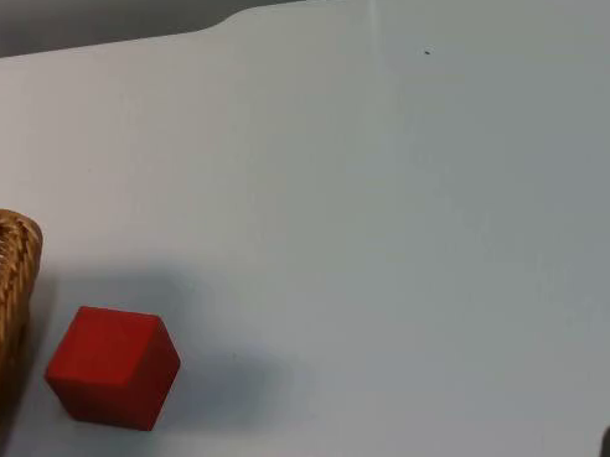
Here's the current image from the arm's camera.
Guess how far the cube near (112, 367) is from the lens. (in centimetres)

approx. 40.8 centimetres

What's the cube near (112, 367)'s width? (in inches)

approx. 2.7 inches

